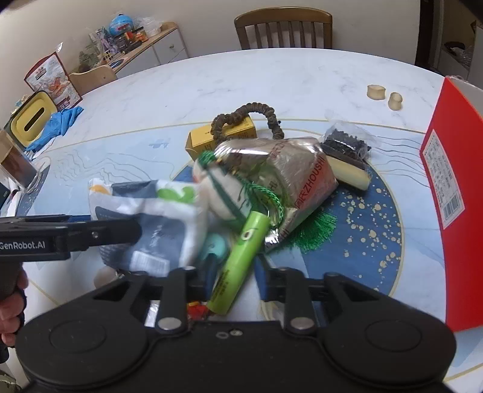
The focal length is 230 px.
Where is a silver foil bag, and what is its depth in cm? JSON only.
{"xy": [290, 178], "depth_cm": 16.2}
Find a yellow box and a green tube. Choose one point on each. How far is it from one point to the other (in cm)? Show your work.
Yellow box: at (209, 140), depth ≈ 22.7 cm
Green tube: at (241, 260), depth ≈ 14.0 cm
Difference in the image plane ≈ 10.8 cm
Depth difference = 22.7 − 14.0 = 8.7 cm
Total distance = √(difference in the image plane² + depth difference²) = √(10.8² + 8.7²) = 13.9 cm
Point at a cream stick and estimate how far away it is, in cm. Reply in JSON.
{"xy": [350, 174], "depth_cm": 18.1}
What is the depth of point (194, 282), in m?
0.092
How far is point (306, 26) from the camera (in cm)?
76.6
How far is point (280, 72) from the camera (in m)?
0.349
